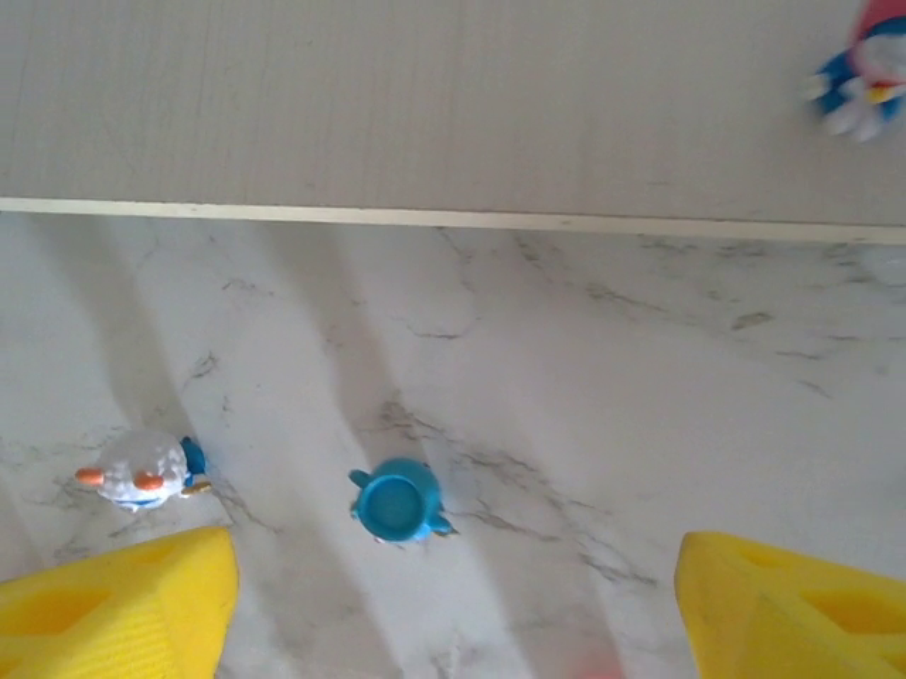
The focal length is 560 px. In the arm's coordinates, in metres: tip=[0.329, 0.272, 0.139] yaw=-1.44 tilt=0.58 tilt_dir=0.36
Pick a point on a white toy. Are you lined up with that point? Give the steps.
White toy: at (146, 467)
Where the gripper would land: (506, 477)
Gap right in the image: about -0.125 m
Gap up in the image: about 0.004 m
Image right, in the arm's axes = (cos(yaw), sin(yaw)) = (cos(-1.44), sin(-1.44)) = (0.130, -0.991)
Image up, in the arm's axes = (-sin(yaw), cos(yaw)) = (0.991, 0.130)
Move = gap right * image right + gap up * image up = -0.125 * (0.130, -0.991) + 0.004 * (0.991, 0.130) = (-0.012, 0.124) m
Target = tip + move = (0.329, 0.272) + (-0.012, 0.124) = (0.317, 0.396) m
Distance to move = sqrt((-0.012)^2 + 0.124^2) = 0.125 m
Lined up (within 0.02 m)? 0.125 >= 0.02, so no
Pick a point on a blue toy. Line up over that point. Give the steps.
Blue toy: at (398, 505)
Where the gripper would land: (506, 477)
Gap right in the image: about -0.033 m
Gap up in the image: about -0.006 m
Image right, in the arm's axes = (cos(yaw), sin(yaw)) = (cos(-1.44), sin(-1.44)) = (0.130, -0.991)
Image up, in the arm's axes = (-sin(yaw), cos(yaw)) = (0.991, 0.130)
Move = gap right * image right + gap up * image up = -0.033 * (0.130, -0.991) + (-0.006) * (0.991, 0.130) = (-0.010, 0.032) m
Target = tip + move = (0.329, 0.272) + (-0.010, 0.032) = (0.319, 0.304) m
Distance to move = sqrt((-0.010)^2 + 0.032^2) = 0.034 m
Lined up to begin with (within 0.02 m)? 0.034 >= 0.02, so no
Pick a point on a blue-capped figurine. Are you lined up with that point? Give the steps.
Blue-capped figurine: at (857, 92)
Where the gripper would land: (506, 477)
Gap right in the image: about 0.098 m
Gap up in the image: about 0.107 m
Image right, in the arm's axes = (cos(yaw), sin(yaw)) = (cos(-1.44), sin(-1.44)) = (0.130, -0.991)
Image up, in the arm's axes = (-sin(yaw), cos(yaw)) = (0.991, 0.130)
Move = gap right * image right + gap up * image up = 0.098 * (0.130, -0.991) + 0.107 * (0.991, 0.130) = (0.119, -0.083) m
Target = tip + move = (0.329, 0.272) + (0.119, -0.083) = (0.448, 0.189) m
Distance to move = sqrt(0.119^2 + (-0.083)^2) = 0.145 m
Lined up (within 0.02 m)? 0.145 >= 0.02, so no
